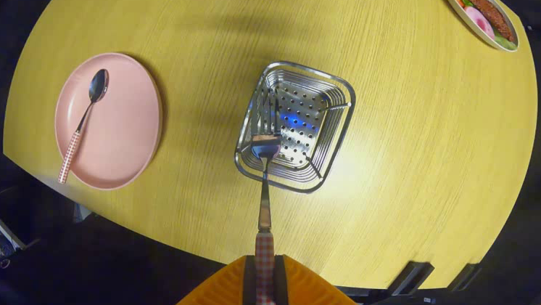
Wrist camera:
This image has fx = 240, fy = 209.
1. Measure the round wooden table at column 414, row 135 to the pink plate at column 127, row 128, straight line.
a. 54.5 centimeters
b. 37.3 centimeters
b
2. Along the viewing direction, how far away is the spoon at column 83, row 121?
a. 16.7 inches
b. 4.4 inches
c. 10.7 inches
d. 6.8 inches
c
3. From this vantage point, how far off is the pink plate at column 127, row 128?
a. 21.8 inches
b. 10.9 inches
b
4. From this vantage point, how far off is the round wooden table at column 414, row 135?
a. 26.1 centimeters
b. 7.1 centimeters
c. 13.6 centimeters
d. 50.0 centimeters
a
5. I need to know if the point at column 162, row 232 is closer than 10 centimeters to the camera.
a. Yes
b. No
b
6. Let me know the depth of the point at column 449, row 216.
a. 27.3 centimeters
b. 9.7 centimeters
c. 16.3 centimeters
a
